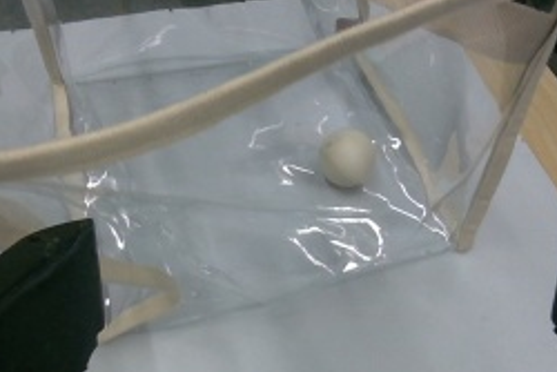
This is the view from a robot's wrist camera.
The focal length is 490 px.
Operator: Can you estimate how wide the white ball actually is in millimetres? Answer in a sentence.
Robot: The white ball has a width of 36 mm.
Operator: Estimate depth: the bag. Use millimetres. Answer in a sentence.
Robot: In this image, the depth of the bag is roughly 365 mm.
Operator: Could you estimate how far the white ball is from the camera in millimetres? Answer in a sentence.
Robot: The white ball sits 335 mm from the camera.
